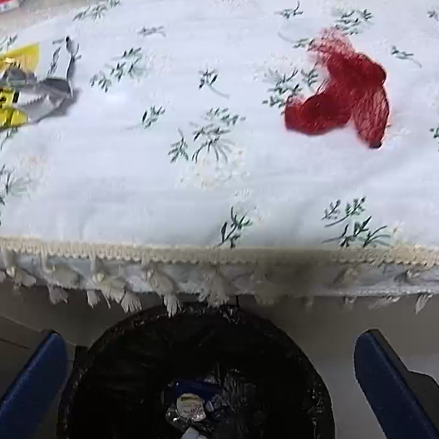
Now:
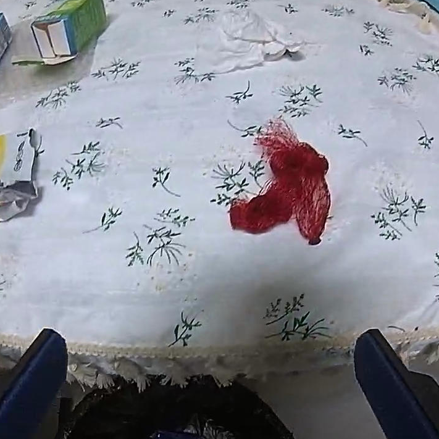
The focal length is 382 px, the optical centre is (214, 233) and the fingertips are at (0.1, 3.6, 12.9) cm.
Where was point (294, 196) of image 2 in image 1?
[352, 100]
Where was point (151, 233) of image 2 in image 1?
[197, 130]
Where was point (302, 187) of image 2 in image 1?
[360, 91]
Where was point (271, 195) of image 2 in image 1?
[329, 94]
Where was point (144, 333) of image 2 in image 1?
[186, 232]
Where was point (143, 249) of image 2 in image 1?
[188, 146]
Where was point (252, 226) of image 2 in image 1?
[308, 126]
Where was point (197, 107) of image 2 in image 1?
[245, 20]
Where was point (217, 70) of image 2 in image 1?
out of view
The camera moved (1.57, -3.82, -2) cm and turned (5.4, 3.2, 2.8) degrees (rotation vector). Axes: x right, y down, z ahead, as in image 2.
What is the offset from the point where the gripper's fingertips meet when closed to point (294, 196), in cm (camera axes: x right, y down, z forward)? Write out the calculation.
In image 1: (352, 100)
Lens distortion: too large to triangulate
Depth by eye ≈ 22.4 cm
Right of the camera = (x − centre x) × depth / focal length = (294 − 214) × 22.4 / 382 = 4.7 cm
Down from the camera = (y − centre y) × depth / focal length = (196 − 233) × 22.4 / 382 = -2.2 cm
From the fingertips = (right, down, depth) − fingertips = (4.7, -2.2, 22.4) − (0.1, 3.6, 12.9) = (4.6, -5.8, 9.5) cm
Would the fingertips close on that exact spot? no
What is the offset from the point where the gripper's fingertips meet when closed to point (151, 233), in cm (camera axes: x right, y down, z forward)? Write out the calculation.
In image 1: (197, 130)
Lens distortion: small
With the camera's turn undone = (197, 130) rotated by (-5.4, -3.2, -2.8) degrees = (172, 169)
Shift in y = 169 − 233 = -64 px
Pixels from centre = 169 − 233 = -64 px
Depth = (focal length × move down − pixels from centre × move ahead) / shift = (382 × (-3.82) − (-64) × (-2)) / (-64) = (-1459.24 − 128) / (-64) = -1587.24 / (-64) = 24.8 cm
Right of the camera = (x − centre x) × depth / focal length = (151 − 214) × 24.8 / 382 = -4.1 cm
Down from the camera = (y − centre y) × depth / focal length = (233 − 233) × 24.8 / 382 = 0.0 cm
From the fingertips = (right, down, depth) − fingertips = (-4.1, 0.0, 24.8) − (0.1, 3.6, 12.9) = (-4.2, -3.6, 11.9) cm
Would the fingertips close on that exact spot? no
